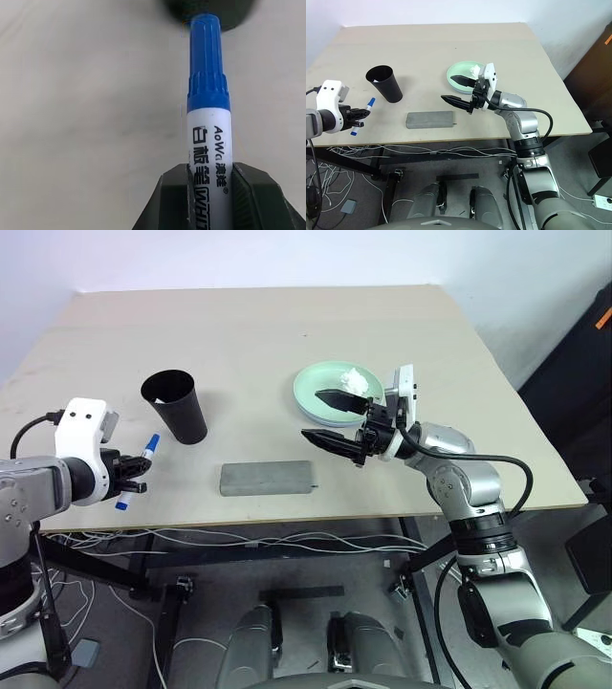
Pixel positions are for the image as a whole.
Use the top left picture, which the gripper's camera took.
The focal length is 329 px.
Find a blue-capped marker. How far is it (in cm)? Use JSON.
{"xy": [207, 76], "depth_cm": 10.3}
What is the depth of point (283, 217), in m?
0.068
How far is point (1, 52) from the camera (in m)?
0.189
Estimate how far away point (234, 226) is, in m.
0.089
